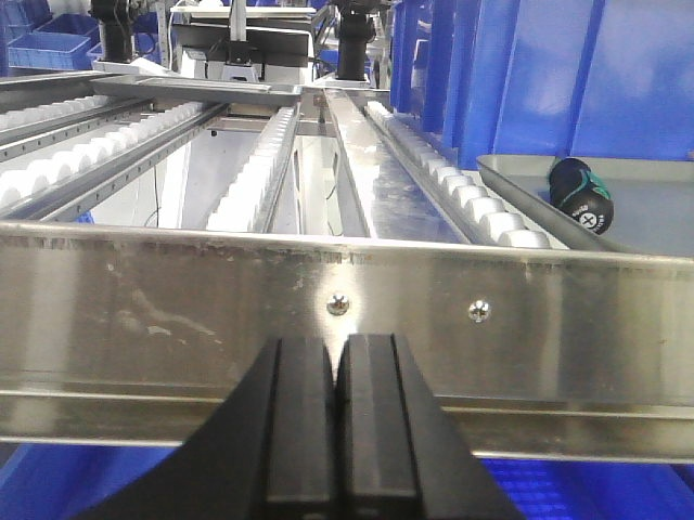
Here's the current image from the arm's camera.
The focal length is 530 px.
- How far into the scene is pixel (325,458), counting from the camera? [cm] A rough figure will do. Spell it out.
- Seven centimetres
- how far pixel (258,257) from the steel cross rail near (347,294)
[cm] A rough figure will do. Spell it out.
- Four centimetres
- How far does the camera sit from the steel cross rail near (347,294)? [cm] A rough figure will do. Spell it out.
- Twenty-one centimetres
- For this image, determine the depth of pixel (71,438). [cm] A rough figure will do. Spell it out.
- Twenty-one centimetres
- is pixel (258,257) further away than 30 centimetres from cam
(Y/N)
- N
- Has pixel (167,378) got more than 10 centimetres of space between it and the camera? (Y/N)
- Y
